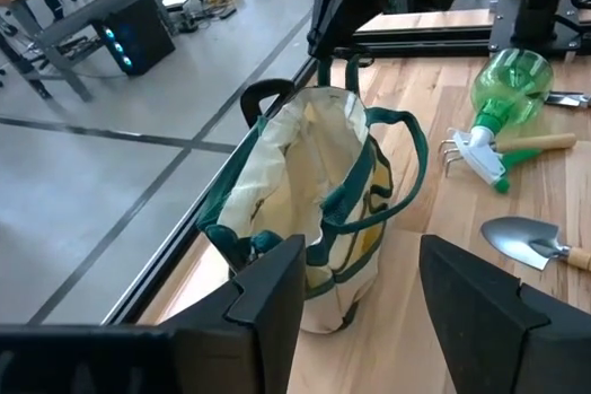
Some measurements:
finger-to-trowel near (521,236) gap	31.0 cm
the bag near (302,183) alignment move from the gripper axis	left by 4.1 cm, down by 7.2 cm
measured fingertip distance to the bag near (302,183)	30.0 cm
